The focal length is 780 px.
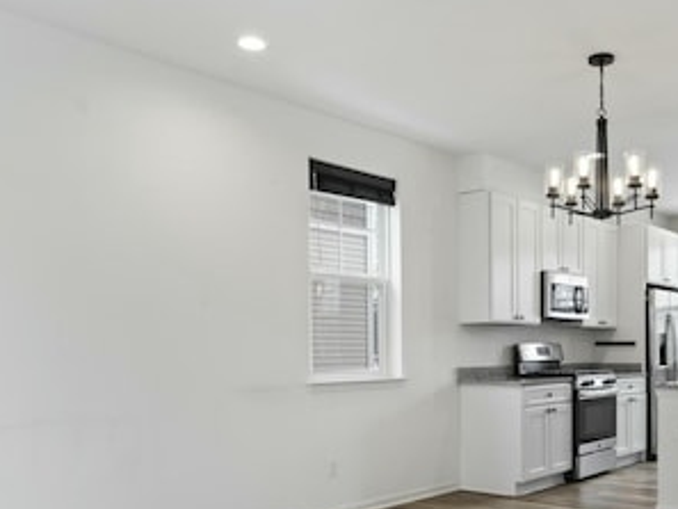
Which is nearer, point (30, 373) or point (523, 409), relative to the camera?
point (30, 373)

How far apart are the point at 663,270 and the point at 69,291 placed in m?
5.94

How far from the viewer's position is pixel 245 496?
4.68 meters

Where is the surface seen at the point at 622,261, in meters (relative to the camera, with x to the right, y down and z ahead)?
(2.88, 0.06, 7.67)

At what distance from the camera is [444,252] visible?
616 centimetres

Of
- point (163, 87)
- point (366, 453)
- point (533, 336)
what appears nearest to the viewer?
point (163, 87)

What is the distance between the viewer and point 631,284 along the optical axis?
24.8 ft

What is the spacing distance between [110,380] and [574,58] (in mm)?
2992

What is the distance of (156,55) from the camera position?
4.53 m

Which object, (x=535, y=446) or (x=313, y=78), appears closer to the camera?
(x=313, y=78)

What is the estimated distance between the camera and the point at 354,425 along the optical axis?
17.6 feet

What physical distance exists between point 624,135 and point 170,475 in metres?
3.93

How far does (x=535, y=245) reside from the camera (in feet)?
21.8

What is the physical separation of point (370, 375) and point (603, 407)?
2.41m

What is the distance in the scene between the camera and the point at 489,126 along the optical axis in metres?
5.59

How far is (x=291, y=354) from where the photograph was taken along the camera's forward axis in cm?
501

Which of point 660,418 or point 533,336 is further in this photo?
point 533,336

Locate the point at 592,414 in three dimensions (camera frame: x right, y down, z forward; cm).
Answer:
(220, 138, 646)

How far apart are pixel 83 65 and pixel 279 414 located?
2.23 meters

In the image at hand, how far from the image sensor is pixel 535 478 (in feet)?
19.2

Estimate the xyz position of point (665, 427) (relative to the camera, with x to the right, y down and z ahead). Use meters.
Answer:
(2.19, 1.16, 4.92)

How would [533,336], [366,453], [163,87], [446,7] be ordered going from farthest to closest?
1. [533,336]
2. [366,453]
3. [163,87]
4. [446,7]

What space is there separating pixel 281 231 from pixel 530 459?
264cm
